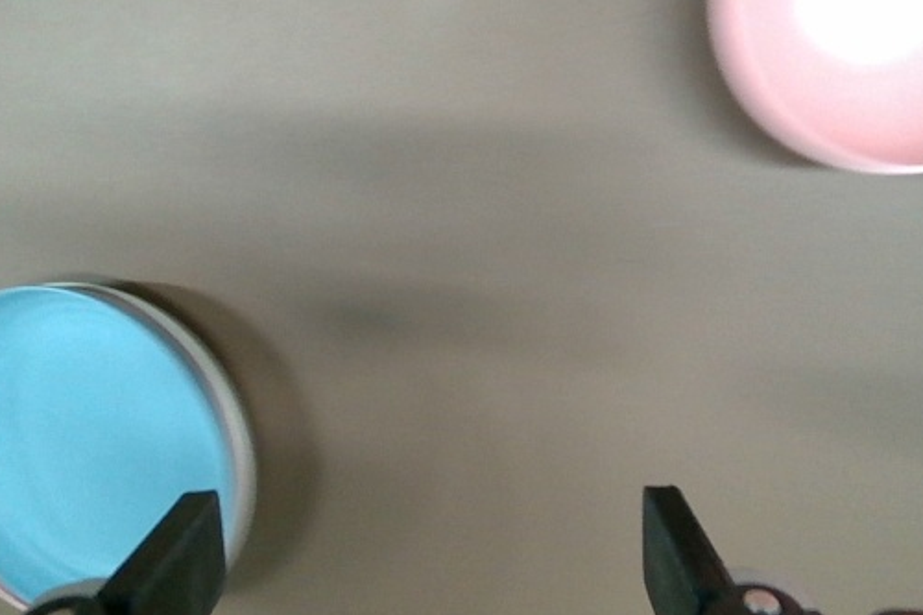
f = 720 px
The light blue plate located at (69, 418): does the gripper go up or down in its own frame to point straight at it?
down

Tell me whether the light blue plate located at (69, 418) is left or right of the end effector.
left

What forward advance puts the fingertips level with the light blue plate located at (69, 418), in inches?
roughly 9.1 inches

